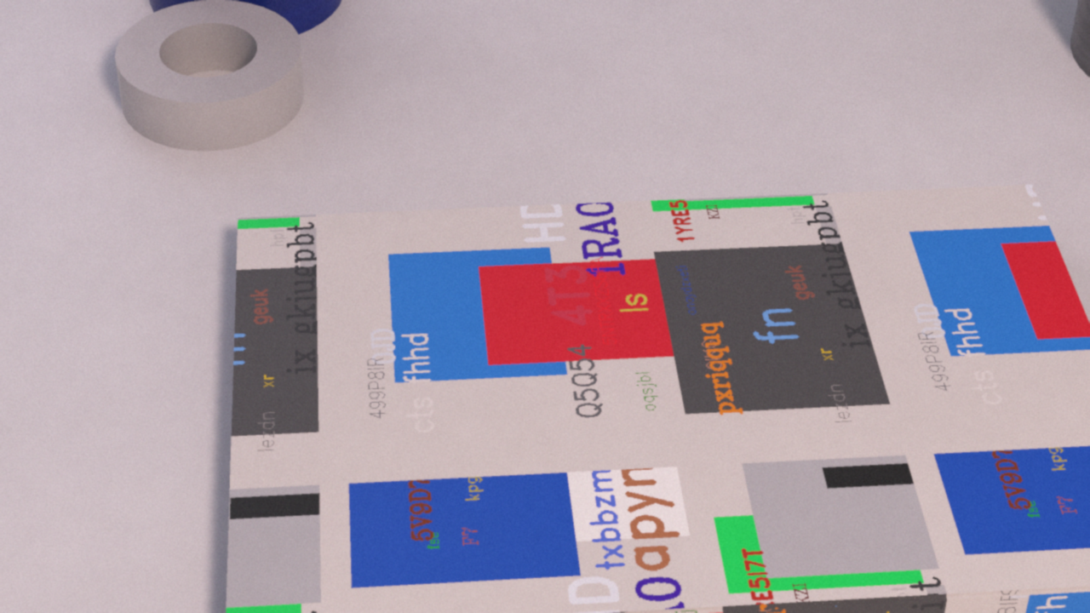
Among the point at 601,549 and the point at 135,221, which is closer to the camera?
the point at 601,549

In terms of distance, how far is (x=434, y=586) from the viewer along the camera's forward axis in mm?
562

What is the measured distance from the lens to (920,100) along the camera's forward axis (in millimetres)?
754

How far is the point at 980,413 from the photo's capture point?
0.614 metres

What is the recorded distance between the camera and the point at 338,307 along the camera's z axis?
64.4 cm

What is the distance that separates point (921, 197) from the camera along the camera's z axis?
2.255 ft

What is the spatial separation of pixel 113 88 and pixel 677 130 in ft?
0.621

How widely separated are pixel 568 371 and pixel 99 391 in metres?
0.134

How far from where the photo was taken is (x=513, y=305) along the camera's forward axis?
2.119 feet

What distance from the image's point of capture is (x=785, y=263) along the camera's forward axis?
66.2 centimetres

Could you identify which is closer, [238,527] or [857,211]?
[238,527]

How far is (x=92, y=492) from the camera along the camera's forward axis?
60.8 cm

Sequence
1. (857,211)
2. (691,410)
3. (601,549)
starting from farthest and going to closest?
(857,211), (691,410), (601,549)

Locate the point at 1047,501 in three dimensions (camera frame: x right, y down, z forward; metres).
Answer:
(0.131, 0.051, 0.588)

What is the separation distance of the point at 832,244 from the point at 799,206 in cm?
2.0

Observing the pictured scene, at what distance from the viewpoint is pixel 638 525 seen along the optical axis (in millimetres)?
579

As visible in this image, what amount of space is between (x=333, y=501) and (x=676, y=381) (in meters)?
0.103

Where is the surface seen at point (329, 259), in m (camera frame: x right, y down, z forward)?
(-0.063, -0.014, 0.661)

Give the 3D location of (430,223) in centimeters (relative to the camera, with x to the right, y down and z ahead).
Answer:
(-3.4, -2.5, 67.4)

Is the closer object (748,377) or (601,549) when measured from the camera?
(601,549)

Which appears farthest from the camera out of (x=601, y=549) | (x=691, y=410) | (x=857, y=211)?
(x=857, y=211)

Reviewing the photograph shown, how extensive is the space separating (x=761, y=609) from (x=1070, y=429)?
0.361ft

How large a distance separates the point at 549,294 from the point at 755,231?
0.069 meters
